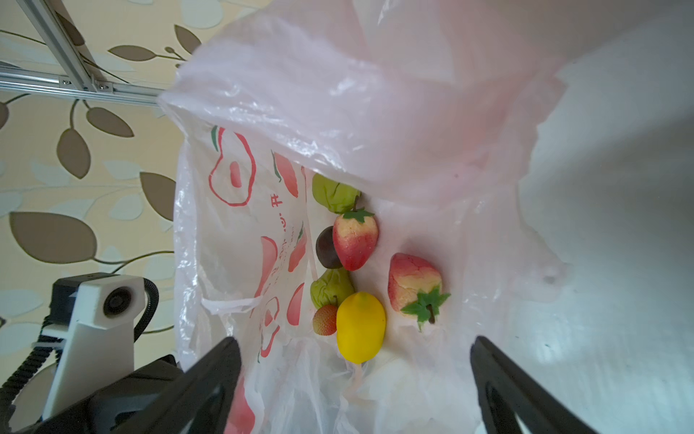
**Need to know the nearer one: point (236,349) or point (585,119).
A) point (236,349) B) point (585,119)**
A) point (236,349)

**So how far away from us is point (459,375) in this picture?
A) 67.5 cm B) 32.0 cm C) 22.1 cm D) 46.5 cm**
C) 22.1 cm

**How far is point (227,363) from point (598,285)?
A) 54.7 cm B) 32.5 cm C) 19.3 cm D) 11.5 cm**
C) 19.3 cm

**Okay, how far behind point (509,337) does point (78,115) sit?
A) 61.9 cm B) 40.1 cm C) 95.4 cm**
B) 40.1 cm

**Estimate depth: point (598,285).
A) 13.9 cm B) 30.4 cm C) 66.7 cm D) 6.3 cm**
A) 13.9 cm

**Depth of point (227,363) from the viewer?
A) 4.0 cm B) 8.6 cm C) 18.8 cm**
B) 8.6 cm

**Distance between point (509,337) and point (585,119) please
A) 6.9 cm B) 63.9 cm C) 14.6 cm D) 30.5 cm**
C) 14.6 cm

